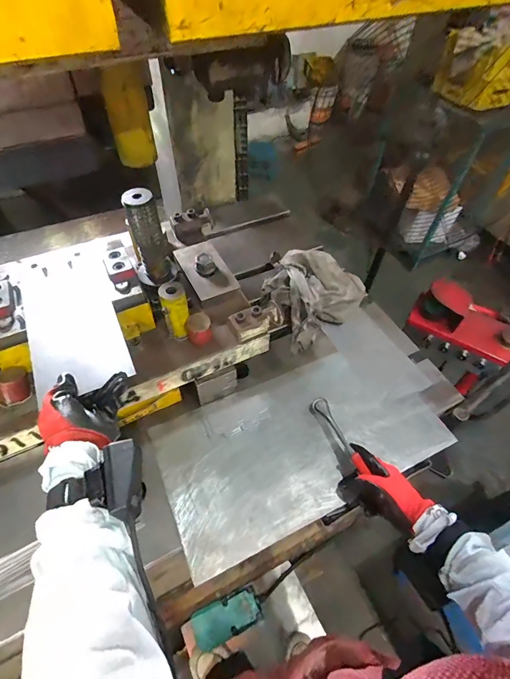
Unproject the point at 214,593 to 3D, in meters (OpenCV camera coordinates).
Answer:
(-0.128, 0.808, 1.150)

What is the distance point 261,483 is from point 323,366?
0.26 m

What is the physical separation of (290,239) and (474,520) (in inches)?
64.24

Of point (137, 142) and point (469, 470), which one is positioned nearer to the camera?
point (137, 142)

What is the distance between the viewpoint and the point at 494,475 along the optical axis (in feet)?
5.19

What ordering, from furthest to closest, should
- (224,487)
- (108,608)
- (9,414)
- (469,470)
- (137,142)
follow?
(469,470), (224,487), (9,414), (137,142), (108,608)

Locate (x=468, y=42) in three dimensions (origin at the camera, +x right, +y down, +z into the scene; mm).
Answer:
(1002, -1400, 1659)

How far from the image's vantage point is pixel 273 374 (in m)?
0.74

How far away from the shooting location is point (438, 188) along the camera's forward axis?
1913 millimetres

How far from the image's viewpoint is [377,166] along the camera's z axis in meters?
2.48

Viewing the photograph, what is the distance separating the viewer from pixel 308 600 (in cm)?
118.7

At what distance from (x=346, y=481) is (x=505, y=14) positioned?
211.0 cm

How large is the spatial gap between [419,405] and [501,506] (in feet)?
4.55

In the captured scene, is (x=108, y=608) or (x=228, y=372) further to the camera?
(x=228, y=372)

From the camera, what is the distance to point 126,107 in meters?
0.34

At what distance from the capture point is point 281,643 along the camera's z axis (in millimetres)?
1129

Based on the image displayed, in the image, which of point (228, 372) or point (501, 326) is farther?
point (501, 326)

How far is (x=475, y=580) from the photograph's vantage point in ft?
1.34

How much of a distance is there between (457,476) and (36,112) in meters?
1.95

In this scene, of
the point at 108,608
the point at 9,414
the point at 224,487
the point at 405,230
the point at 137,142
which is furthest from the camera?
the point at 405,230

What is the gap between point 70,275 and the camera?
1.910 ft

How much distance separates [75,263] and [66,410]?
0.30 m

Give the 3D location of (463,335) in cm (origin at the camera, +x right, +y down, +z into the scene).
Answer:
(65.4, -1.5, 112.0)
